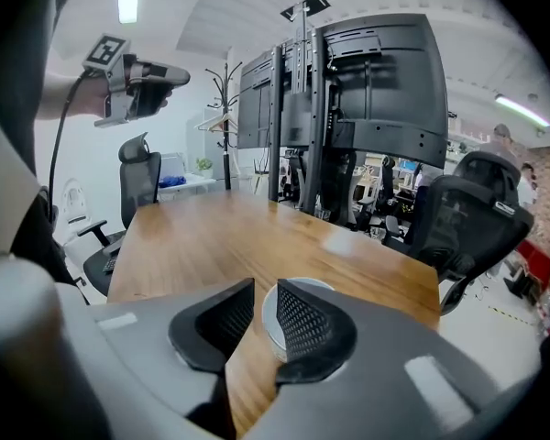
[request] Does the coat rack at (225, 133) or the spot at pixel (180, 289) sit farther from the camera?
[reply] The coat rack at (225, 133).
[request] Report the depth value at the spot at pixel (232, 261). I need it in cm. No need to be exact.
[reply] Maybe 27 centimetres.
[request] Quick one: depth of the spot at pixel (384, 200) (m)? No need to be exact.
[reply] 1.69 metres or so.
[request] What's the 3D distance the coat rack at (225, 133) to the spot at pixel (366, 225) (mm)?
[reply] It comes to 2117 millimetres.
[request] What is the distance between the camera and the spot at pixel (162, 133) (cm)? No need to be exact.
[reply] Roughly 124 centimetres.
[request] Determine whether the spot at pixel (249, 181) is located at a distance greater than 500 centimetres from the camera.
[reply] No
